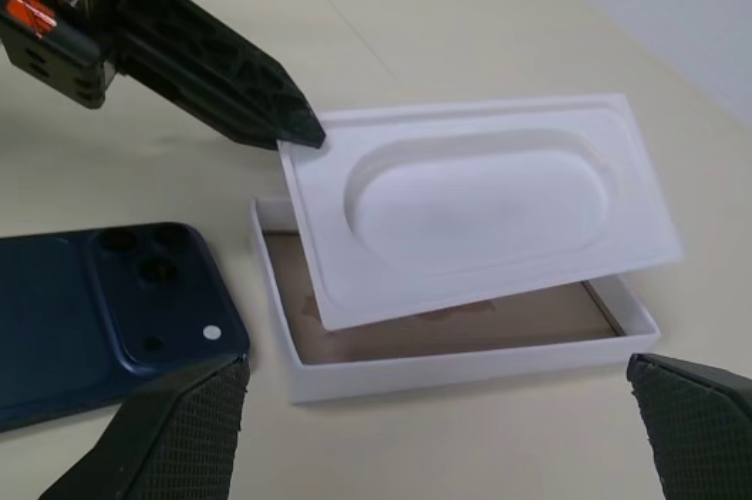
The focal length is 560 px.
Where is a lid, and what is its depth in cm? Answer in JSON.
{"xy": [431, 208], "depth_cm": 21.7}
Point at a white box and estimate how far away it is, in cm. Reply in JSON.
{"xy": [351, 378], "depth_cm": 19.4}
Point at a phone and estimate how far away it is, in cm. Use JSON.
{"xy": [61, 321], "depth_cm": 18.8}
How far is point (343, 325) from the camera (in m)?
0.19
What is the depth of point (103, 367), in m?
0.18
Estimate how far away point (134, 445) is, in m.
0.07
